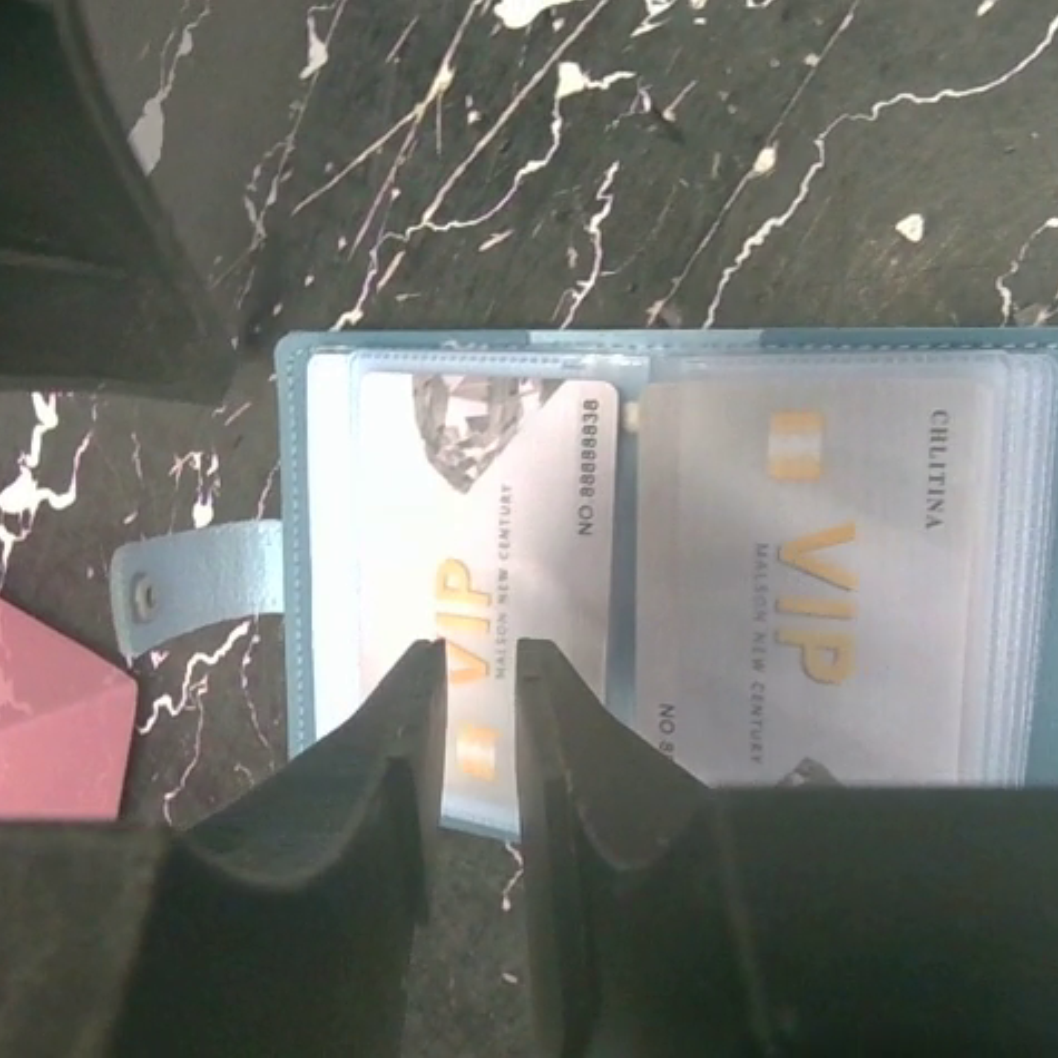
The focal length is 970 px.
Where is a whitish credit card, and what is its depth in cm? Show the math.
Location: (814, 500)
Endpoints: (637, 576), (985, 581)
Span in the image = √((985 − 637)² + (581 − 576)²) = 348 px
True span ≈ 5.5 cm
Depth = focal length × true span ÷ span in the image = 970 × 5.5 ÷ 348 = 15.3 cm
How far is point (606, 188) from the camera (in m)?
0.176
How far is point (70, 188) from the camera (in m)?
0.156
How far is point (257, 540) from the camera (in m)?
0.216
